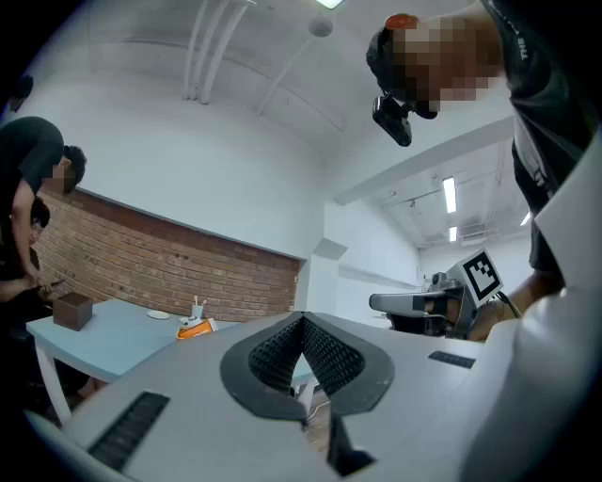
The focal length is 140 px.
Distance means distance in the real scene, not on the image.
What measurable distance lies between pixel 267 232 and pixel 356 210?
1653 mm

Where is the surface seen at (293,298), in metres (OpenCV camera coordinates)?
(-0.084, 0.586, 1.416)

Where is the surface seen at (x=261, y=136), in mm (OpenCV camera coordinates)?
(-462, -1256, 1421)

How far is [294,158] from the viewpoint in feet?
5.418

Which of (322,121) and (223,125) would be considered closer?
(223,125)

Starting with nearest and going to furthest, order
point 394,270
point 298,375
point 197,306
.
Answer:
1. point 298,375
2. point 197,306
3. point 394,270

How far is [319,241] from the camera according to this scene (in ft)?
4.460

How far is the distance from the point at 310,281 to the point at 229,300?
0.752 metres

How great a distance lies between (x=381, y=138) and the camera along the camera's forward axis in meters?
1.183

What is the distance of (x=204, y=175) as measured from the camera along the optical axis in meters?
0.990

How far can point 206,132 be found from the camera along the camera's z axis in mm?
1031

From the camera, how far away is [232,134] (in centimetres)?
120.1

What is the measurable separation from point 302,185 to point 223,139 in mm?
990

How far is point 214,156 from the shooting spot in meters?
1.062

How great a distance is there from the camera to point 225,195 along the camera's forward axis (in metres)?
1.074

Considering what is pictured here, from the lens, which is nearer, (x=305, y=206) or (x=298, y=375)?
(x=298, y=375)

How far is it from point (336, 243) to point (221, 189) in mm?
1182
